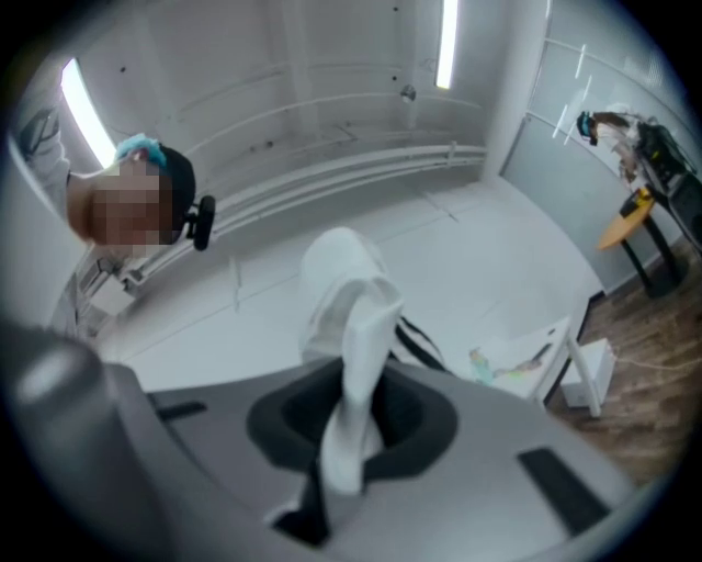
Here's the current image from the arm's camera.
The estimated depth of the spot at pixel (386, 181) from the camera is 2.30 m.
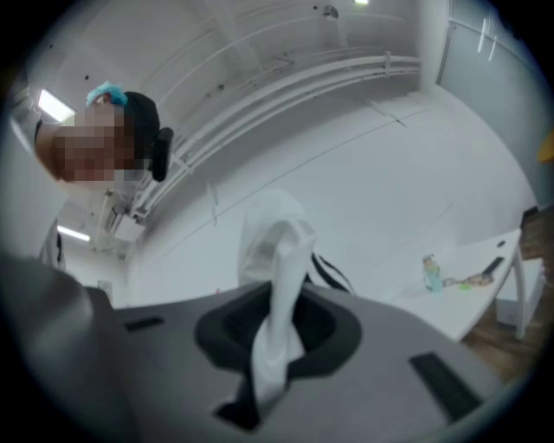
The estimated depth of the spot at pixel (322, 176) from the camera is 1.16 m.
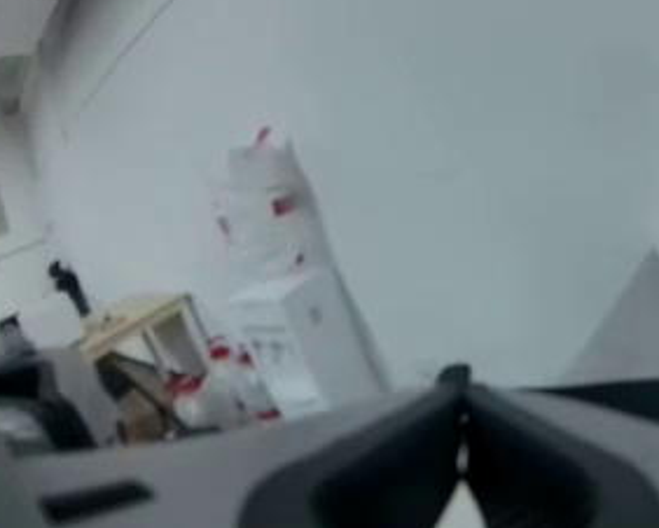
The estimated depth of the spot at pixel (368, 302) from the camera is 1.36 m.
